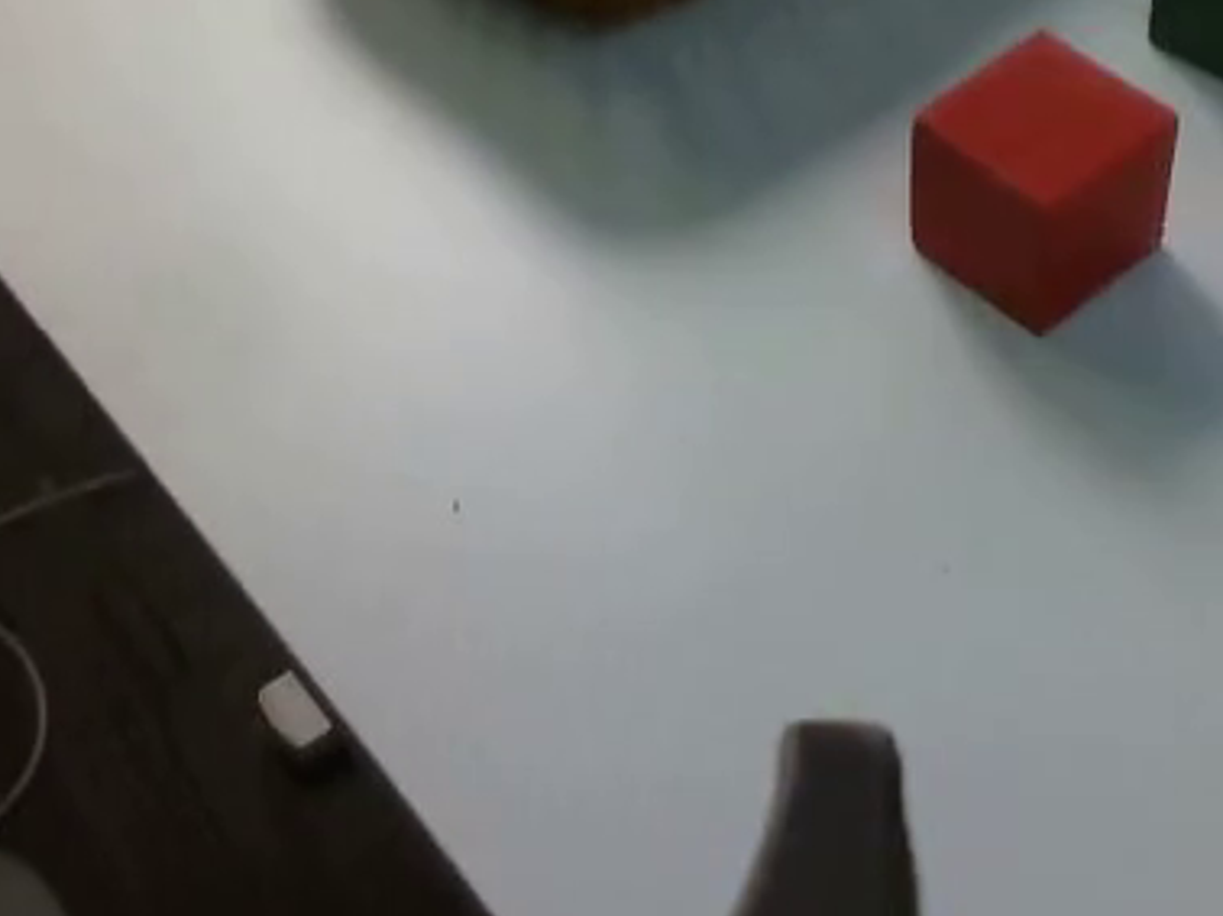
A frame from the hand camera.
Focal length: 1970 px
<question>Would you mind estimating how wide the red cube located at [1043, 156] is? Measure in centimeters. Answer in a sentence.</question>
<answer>To grasp the red cube located at [1043, 156], the gripper must open about 7.4 cm.</answer>
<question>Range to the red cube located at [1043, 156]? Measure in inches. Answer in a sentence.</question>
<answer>The red cube located at [1043, 156] has a depth from the camera of 19.6 in.</answer>
